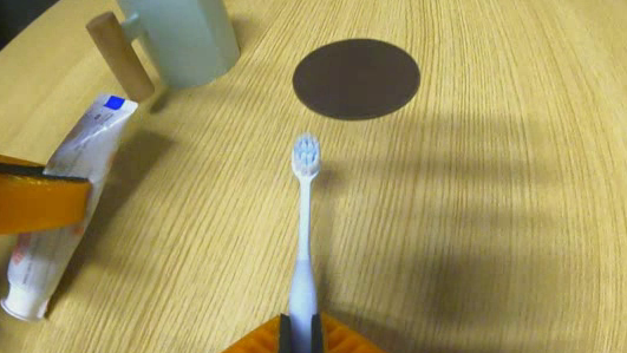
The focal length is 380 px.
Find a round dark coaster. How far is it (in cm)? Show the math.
Position in the image: (357, 79)
Opposite edges: (292, 79), (420, 79)
Size in pixels = 420 - 292 = 128 px
Real size ~ 9.7 cm
Depth = focal length * real size / size in pixels = 380 * 9.7 / 128 = 28.8 cm
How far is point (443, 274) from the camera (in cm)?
17.2
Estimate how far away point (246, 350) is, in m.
0.115
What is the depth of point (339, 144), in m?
0.234
